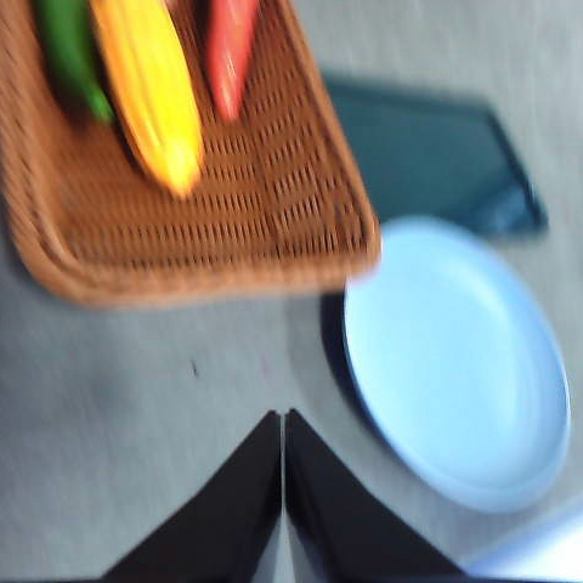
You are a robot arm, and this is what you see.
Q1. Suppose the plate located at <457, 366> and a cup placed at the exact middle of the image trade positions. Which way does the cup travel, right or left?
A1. Right

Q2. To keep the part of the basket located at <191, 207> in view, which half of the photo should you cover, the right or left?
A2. Right

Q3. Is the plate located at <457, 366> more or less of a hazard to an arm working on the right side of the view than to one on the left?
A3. More

